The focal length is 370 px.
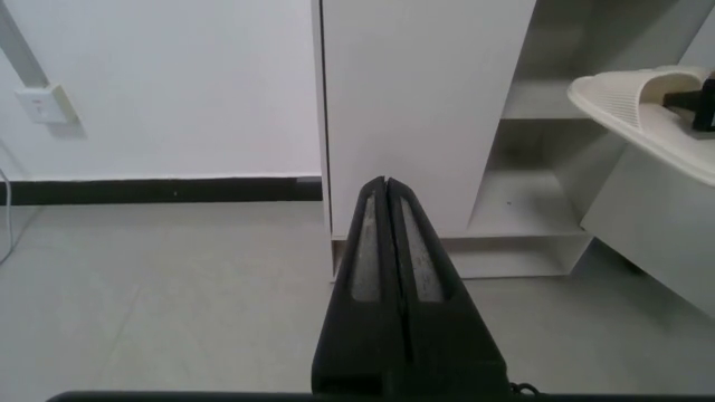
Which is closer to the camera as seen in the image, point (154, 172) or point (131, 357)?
point (131, 357)

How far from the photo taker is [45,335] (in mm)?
708

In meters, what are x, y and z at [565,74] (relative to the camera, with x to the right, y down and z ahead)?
(0.431, -0.270, 0.731)

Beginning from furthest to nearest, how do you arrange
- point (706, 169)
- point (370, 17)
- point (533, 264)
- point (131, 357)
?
point (533, 264) > point (131, 357) > point (370, 17) > point (706, 169)

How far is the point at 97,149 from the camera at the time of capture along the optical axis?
0.86 m

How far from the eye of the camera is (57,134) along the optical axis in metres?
0.83

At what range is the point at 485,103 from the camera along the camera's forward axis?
53.0 cm

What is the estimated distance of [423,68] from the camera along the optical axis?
1.611ft

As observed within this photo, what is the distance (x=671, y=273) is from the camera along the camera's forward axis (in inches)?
22.80

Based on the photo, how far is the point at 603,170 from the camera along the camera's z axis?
67.7 centimetres

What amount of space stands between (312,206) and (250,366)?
429 mm

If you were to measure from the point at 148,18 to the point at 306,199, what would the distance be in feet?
1.71

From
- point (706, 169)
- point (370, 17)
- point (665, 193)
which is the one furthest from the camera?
point (665, 193)

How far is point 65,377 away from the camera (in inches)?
25.69

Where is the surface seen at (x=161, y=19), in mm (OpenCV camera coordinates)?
(-374, -362, 696)

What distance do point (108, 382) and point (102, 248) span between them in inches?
13.54

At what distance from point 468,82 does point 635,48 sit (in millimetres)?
340

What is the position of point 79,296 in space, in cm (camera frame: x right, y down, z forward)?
(-58.6, 19.3, 76.7)

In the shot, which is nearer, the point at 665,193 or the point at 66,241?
the point at 665,193

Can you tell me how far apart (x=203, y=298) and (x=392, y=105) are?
56.6 centimetres

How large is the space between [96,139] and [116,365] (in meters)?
0.52

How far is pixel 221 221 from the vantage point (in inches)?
36.25

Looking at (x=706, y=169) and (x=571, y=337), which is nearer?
(x=706, y=169)
